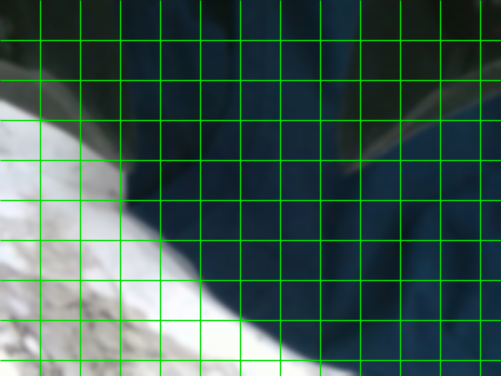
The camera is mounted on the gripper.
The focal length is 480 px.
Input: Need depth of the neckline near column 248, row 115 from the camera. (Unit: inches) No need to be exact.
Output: 8
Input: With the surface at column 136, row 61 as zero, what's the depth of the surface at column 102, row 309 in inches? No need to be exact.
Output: -1
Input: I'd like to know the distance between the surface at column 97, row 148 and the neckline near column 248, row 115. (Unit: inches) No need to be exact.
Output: 3
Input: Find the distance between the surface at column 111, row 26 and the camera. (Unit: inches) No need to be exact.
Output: 5
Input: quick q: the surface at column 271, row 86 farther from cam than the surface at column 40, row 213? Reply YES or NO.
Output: YES
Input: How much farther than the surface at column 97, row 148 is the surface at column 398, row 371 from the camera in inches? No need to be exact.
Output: 2
